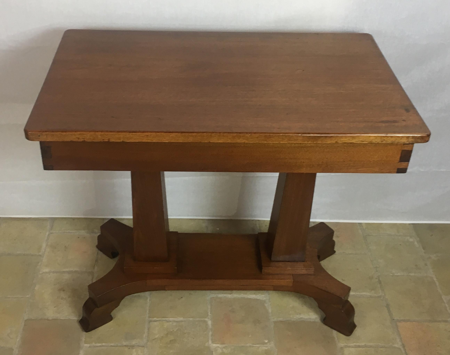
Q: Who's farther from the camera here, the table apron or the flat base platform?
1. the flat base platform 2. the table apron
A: 1
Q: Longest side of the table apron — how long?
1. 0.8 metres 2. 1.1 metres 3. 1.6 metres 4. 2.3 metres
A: 1
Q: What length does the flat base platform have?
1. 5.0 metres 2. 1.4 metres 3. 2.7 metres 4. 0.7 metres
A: 4
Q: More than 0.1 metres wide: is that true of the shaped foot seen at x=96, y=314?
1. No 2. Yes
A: 1
